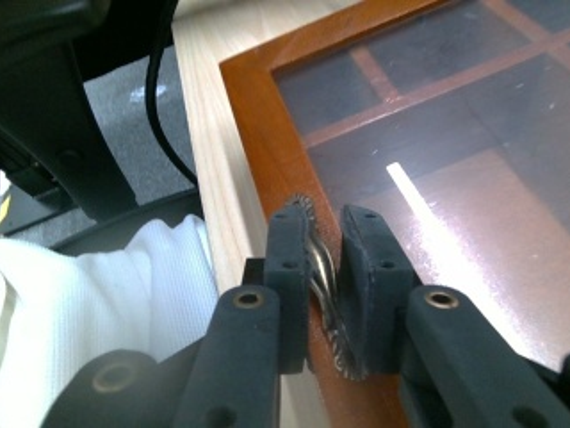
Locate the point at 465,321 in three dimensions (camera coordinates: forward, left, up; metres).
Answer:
(0.065, -0.031, -0.018)

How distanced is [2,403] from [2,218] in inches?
53.32

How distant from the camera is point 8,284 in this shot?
0.25 m

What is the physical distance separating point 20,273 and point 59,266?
23 millimetres

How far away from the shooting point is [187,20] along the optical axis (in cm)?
35.9

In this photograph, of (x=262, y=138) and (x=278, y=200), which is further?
(x=262, y=138)

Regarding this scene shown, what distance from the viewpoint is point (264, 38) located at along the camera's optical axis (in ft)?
1.00

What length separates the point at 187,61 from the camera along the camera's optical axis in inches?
12.56

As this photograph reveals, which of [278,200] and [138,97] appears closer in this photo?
[278,200]

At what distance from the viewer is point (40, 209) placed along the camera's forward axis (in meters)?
1.26

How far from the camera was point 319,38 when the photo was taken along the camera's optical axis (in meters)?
0.21

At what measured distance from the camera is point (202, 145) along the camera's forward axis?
256 millimetres

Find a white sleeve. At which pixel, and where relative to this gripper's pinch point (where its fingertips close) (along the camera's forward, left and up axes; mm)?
[47,312], offset (124, 155, -54)

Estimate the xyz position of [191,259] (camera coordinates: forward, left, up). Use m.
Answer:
(0.264, 0.063, -0.031)

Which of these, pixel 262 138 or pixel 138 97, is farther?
pixel 138 97

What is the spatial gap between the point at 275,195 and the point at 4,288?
19.6 centimetres

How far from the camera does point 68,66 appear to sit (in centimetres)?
33.2

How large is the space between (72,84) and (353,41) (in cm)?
26.6

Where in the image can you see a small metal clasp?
(319, 268)
